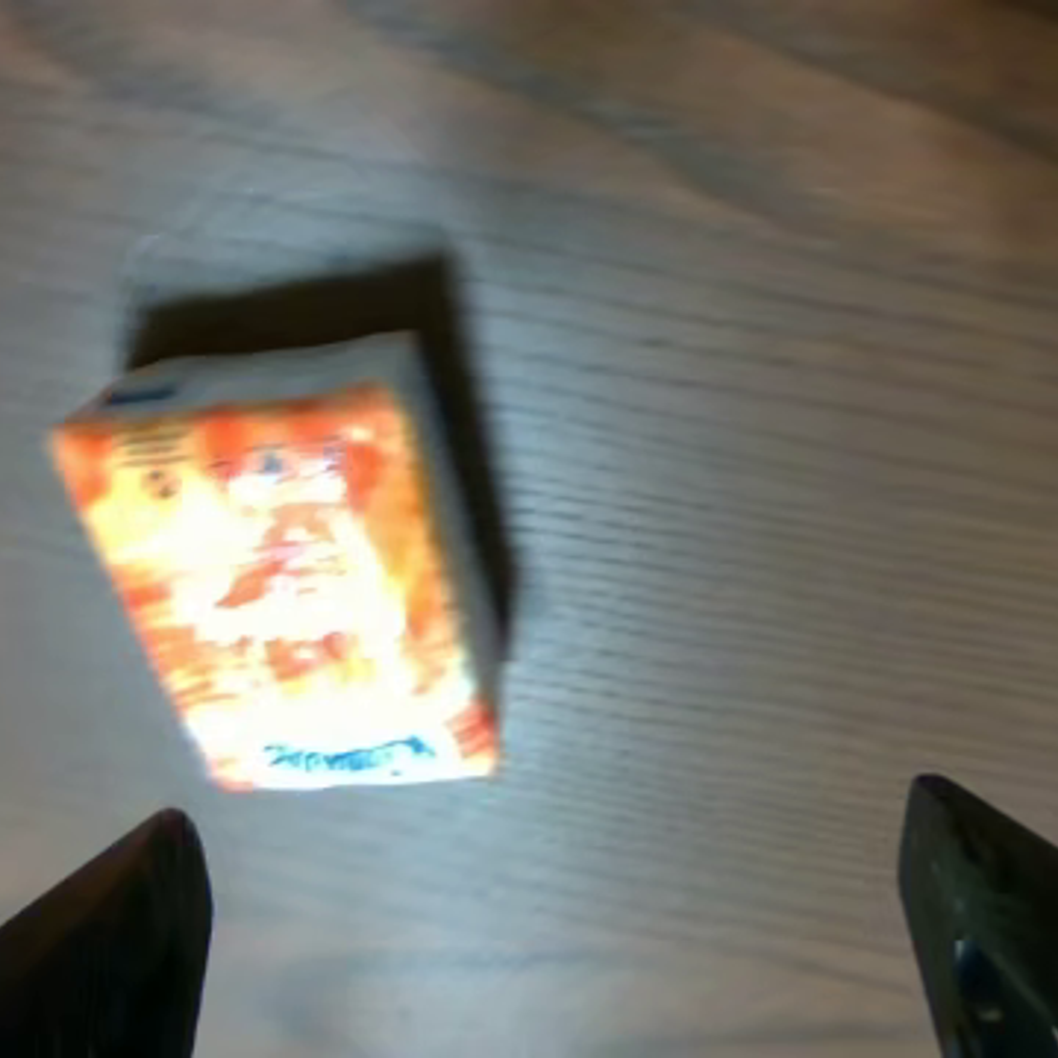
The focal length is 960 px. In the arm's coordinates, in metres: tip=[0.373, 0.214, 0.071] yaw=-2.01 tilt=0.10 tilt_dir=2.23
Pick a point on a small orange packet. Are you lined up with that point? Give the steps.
Small orange packet: at (257, 474)
Spot straight below the gripper: (550, 502)
Gap right in the picture ~ -0.040 m
Gap up in the picture ~ 0.018 m
Picture right, in the arm's axes = (cos(yaw), sin(yaw)) = (cos(-2.01), sin(-2.01)) = (-0.425, -0.905)
Picture up, in the arm's axes = (-sin(yaw), cos(yaw)) = (0.905, -0.425)
Move = gap right * picture right + gap up * picture up = -0.040 * (-0.425, -0.905) + 0.018 * (0.905, -0.425) = (0.033, 0.029) m
Goal = tip + move = (0.373, 0.214) + (0.033, 0.029) = (0.406, 0.243) m
Distance to move = sqrt(0.033**2 + 0.029**2) = 0.044 m
Lined up (within 0.02 m)? 0.044 >= 0.02, so no
